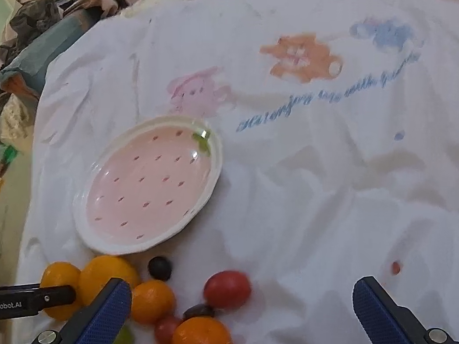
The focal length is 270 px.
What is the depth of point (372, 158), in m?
0.237
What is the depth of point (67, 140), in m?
0.403
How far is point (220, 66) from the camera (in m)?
0.394
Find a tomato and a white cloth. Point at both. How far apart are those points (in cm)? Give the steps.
Tomato: at (228, 289), depth ≈ 20.1 cm
White cloth: at (341, 196), depth ≈ 22.8 cm
Offset in the image plane ≈ 12.2 cm
Depth offset = 22.8 - 20.1 = 2.7 cm
Total distance = sqrt(offset in the image plane^2 + depth offset^2) = sqrt(12.2^2 + 2.7^2) = 12.5 cm
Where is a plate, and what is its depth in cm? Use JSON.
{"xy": [122, 249], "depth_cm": 24.2}
